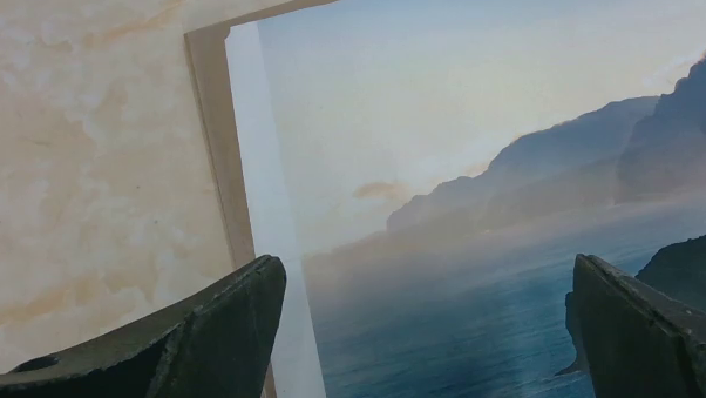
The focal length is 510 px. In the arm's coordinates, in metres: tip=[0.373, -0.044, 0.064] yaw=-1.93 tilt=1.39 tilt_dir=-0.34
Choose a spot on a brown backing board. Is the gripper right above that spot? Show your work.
Brown backing board: pixel (209, 123)
Going straight down, the gripper lands at: (434, 316)
Error right in the picture ≈ -0.103 m
Error up in the picture ≈ 0.090 m
Picture right, in the arm's axes = (cos(yaw), sin(yaw)) = (cos(-1.93), sin(-1.93)) = (-0.352, -0.936)
Picture up, in the arm's axes = (-sin(yaw), cos(yaw)) = (0.936, -0.352)
Move = error right * picture right + error up * picture up = -0.103 * (-0.352, -0.936) + 0.090 * (0.936, -0.352) = (0.120, 0.065) m
Goal = tip + move = (0.373, -0.044) + (0.120, 0.065) = (0.493, 0.021) m
Length of the move = sqrt(0.120^2 + 0.065^2) = 0.136 m
Lined up (within 0.02 m)? 0.136 >= 0.02, so no
